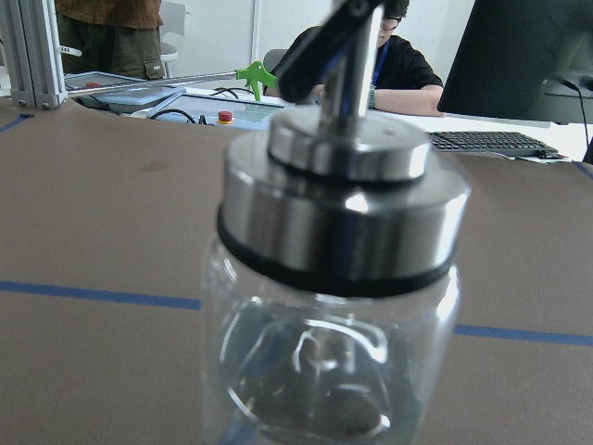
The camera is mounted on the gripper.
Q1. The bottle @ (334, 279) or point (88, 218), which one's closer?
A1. the bottle @ (334, 279)

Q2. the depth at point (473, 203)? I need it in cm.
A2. 49.8 centimeters

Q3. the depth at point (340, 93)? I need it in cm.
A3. 20.6 centimeters

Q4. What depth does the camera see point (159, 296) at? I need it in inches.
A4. 11.6 inches

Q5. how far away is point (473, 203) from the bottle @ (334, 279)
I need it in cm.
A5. 35.1 centimeters

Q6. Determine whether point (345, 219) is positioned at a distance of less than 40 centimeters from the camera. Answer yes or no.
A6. yes

